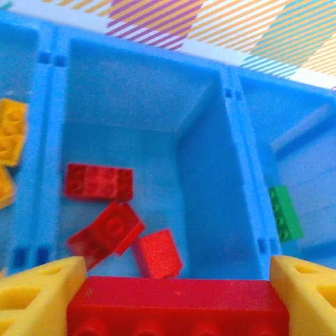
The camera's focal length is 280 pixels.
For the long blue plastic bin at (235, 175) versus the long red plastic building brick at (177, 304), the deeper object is the long blue plastic bin.
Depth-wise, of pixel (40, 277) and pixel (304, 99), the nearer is pixel (40, 277).
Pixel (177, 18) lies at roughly 28.9cm from the camera.
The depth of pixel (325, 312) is 5.9cm.
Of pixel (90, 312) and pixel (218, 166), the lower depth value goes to pixel (90, 312).
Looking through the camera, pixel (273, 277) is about 8.9cm away.
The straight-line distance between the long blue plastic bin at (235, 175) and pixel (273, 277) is 13.7cm.
